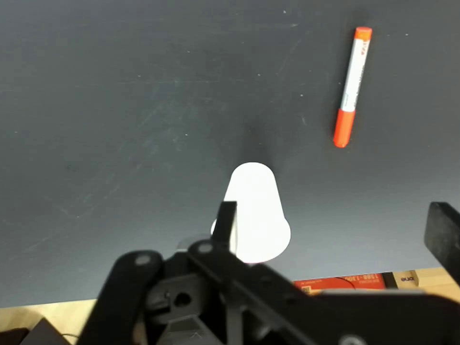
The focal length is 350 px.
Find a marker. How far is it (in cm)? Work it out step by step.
Location: (346, 111)
Edge pixels: (339, 146), (364, 27)
Span in pixels = √((364 − 339)² + (146 − 27)²) = 122 px
True span ≈ 14.1 cm
Depth = focal length × true span ÷ span in pixels = 350 × 14.1 ÷ 122 = 40.5 cm
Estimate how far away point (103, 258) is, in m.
0.58
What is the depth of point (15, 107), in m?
0.42
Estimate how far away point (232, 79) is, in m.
0.41
